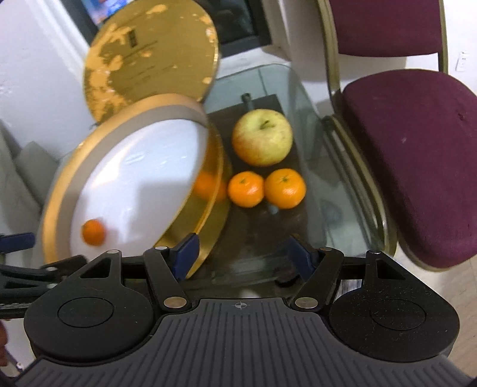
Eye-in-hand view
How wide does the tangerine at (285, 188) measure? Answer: 4.7 cm
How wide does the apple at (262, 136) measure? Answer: 7.8 cm
